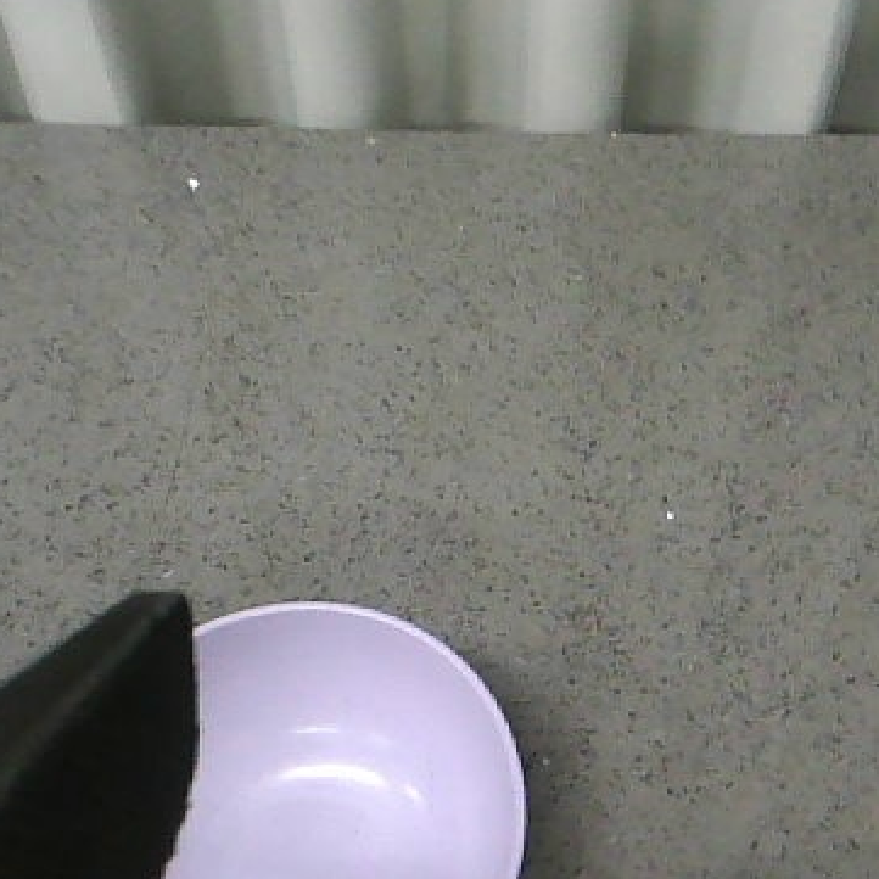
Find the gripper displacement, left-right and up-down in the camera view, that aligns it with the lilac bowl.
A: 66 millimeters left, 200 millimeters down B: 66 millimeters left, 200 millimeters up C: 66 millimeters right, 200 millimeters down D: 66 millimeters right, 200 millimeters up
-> A
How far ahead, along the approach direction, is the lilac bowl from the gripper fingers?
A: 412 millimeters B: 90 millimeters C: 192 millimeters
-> C
